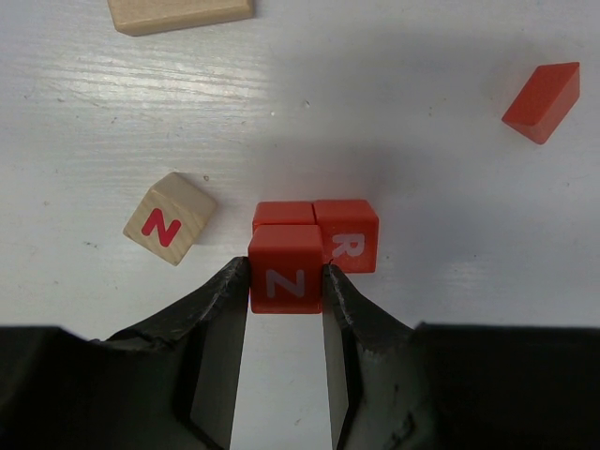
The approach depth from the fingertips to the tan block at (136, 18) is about 3.3 inches.
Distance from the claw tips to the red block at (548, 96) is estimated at 5.5 inches.
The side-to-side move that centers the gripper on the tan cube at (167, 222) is 2.2 inches left.
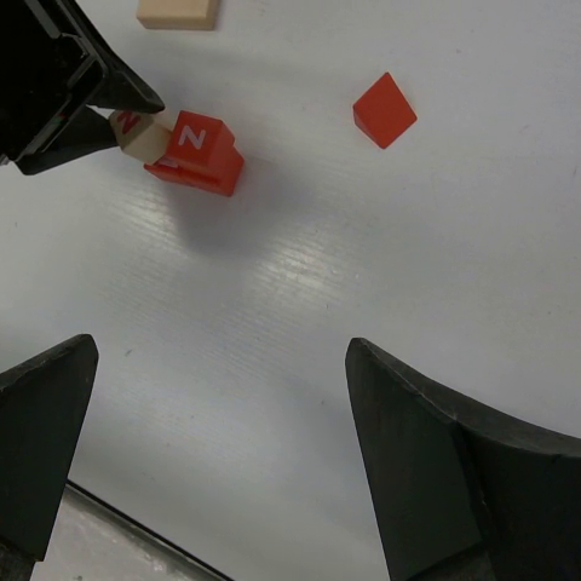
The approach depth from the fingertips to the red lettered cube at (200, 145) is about 6.5 inches.
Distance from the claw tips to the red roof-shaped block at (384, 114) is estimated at 8.7 inches.
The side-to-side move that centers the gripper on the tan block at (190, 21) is 1.2 inches left.
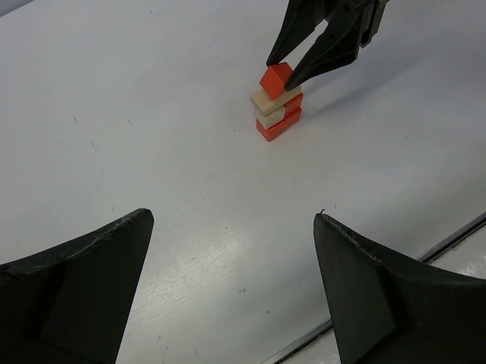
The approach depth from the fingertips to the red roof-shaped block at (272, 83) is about 8.7 inches.
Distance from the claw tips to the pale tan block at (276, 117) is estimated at 10.3 inches.
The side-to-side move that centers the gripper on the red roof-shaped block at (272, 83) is 1.5 inches right.
